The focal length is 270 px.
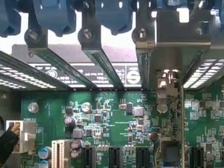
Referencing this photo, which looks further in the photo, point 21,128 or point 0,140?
point 21,128

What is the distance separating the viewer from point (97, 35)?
0.105 m

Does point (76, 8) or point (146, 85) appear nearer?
point (76, 8)

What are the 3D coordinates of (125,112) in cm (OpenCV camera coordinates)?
(1.1, 2.2, 20.9)

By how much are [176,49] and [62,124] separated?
0.441 ft

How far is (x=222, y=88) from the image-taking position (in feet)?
0.661

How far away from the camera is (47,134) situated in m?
0.214

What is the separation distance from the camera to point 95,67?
5.81 inches

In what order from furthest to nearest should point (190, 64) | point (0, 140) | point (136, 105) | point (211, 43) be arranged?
point (136, 105)
point (0, 140)
point (190, 64)
point (211, 43)

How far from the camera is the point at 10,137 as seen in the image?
169mm

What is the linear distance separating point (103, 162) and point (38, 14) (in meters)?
0.139

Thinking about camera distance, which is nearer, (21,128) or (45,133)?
(21,128)

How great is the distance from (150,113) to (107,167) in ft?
0.174

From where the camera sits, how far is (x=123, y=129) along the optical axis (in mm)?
207

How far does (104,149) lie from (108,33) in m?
0.123

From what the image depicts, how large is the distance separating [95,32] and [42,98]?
12.8cm

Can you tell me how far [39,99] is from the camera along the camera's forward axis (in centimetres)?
21.9

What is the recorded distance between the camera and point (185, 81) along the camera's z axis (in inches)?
6.41

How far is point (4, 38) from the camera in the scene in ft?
0.361

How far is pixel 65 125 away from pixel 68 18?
13.2 cm

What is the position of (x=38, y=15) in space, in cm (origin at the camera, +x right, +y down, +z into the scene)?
(-2.4, -2.2, 9.5)

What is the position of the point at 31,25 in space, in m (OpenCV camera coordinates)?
(-0.029, -0.021, 0.107)

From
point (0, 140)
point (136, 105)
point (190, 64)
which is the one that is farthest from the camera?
point (136, 105)
